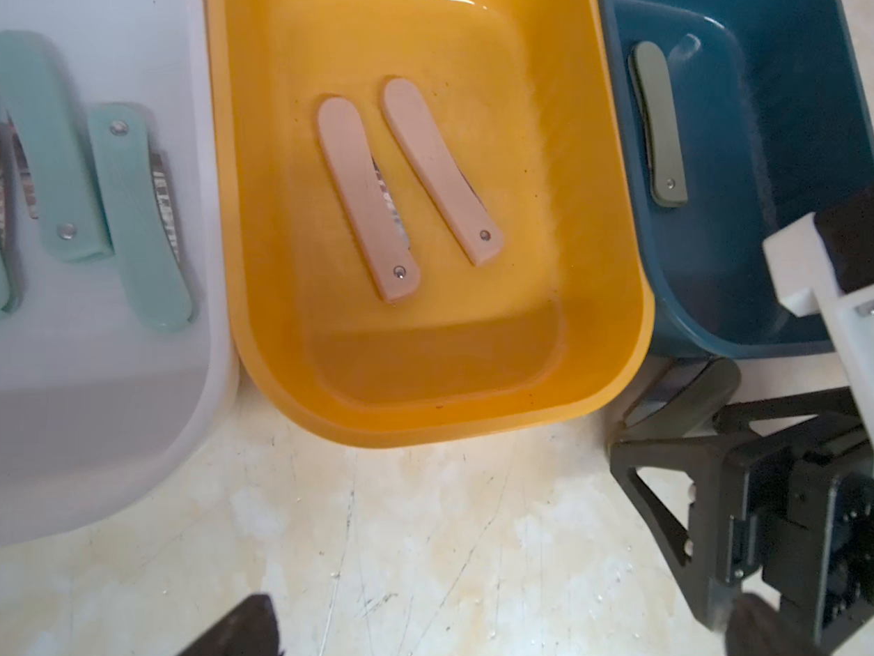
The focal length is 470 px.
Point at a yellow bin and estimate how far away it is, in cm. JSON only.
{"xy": [517, 342], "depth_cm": 24.7}
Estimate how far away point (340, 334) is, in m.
0.222
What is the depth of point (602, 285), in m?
0.226
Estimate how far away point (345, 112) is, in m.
0.232
